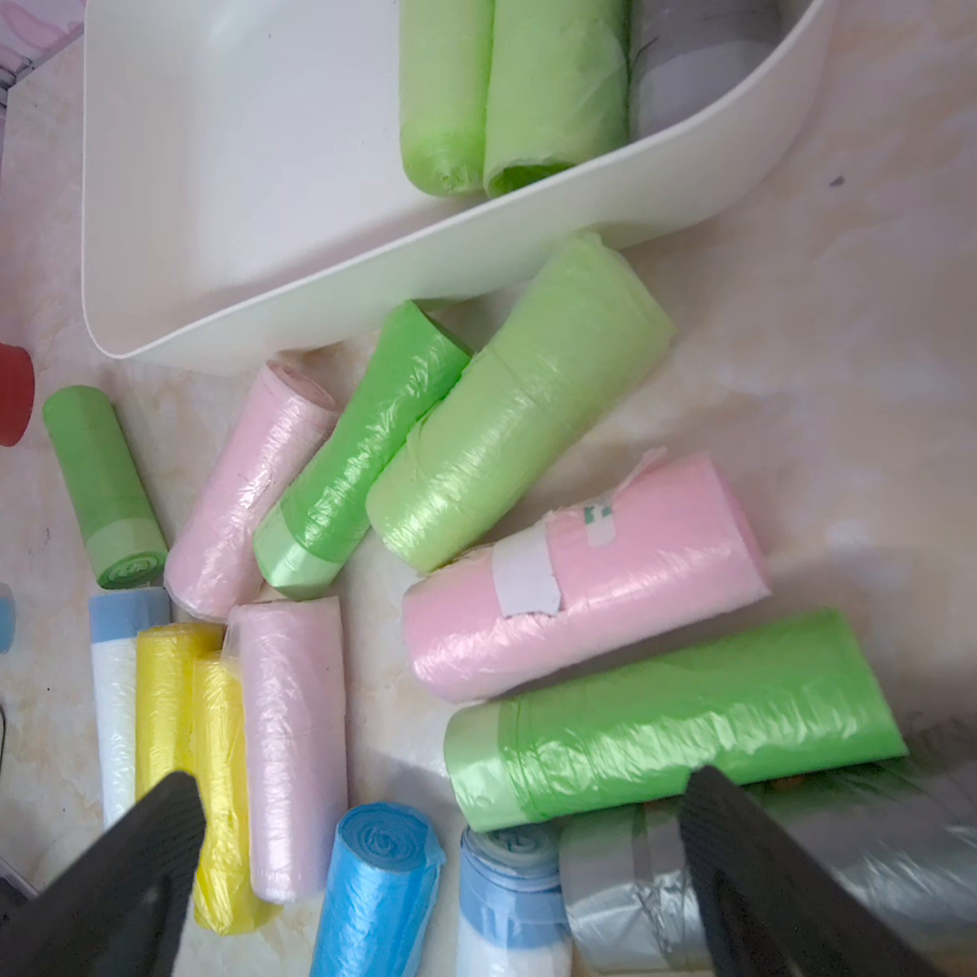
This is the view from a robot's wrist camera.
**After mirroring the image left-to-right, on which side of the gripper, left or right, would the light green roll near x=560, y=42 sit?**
Left

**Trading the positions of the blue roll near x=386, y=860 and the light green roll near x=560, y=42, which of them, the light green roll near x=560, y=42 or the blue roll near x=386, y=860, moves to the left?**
The light green roll

